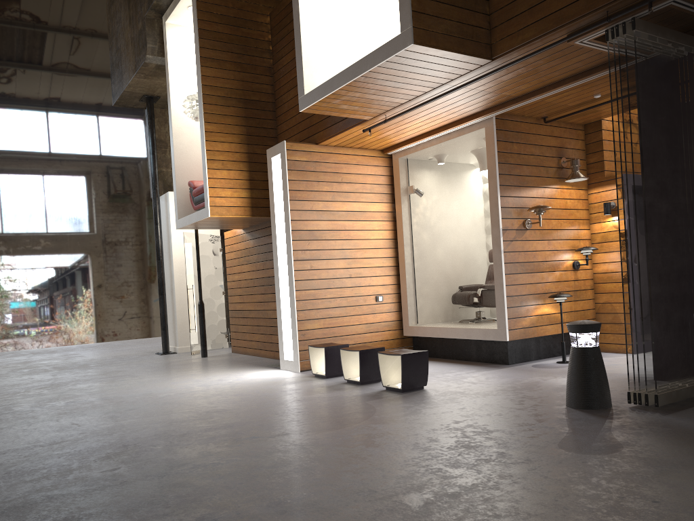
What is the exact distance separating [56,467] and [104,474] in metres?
0.49

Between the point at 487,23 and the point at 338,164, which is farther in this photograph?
the point at 338,164

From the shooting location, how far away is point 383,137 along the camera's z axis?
317 inches

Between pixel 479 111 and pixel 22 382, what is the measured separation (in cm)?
736

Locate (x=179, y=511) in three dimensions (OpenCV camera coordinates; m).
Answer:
(-0.85, 1.12, 3.06)

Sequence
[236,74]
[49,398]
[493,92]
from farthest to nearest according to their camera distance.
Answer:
[236,74] → [49,398] → [493,92]

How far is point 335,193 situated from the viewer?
27.5ft

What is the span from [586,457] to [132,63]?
33.5 ft

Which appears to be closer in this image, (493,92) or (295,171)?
(493,92)

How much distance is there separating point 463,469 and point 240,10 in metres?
7.89

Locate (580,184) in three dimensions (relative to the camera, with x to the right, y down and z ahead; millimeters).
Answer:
(3119, -1410, 8019)

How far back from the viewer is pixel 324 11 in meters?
6.71

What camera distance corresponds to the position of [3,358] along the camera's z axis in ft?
43.7

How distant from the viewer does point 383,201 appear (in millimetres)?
8795

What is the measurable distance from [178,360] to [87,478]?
6898 millimetres

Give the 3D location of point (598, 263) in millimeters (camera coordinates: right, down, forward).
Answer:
(3378, -362, 8055)

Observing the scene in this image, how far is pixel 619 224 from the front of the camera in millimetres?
4756

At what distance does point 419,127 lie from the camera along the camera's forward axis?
765cm

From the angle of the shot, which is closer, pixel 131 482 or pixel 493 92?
pixel 131 482

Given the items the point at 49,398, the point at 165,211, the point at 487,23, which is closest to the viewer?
the point at 487,23

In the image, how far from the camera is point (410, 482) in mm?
3272

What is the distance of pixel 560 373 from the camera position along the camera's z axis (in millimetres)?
6568

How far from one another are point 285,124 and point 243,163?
2.80 ft
